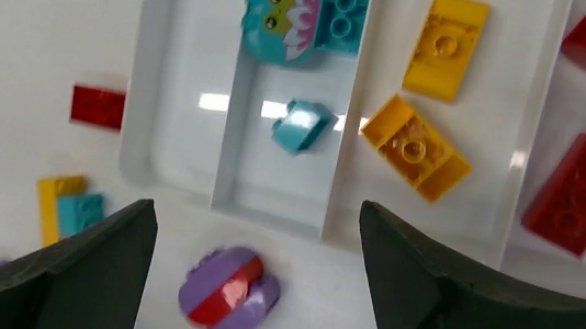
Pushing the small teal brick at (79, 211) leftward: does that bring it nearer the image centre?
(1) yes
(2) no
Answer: 2
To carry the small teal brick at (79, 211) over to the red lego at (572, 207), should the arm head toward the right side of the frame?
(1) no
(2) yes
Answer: 2
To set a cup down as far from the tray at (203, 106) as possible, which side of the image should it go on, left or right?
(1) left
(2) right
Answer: 2
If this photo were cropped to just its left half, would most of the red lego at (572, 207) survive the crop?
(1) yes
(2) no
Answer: 2
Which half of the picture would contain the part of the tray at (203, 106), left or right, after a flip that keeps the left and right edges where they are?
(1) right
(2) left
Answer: 2
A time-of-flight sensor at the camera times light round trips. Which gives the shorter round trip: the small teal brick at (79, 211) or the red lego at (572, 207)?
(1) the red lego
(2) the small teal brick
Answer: 1
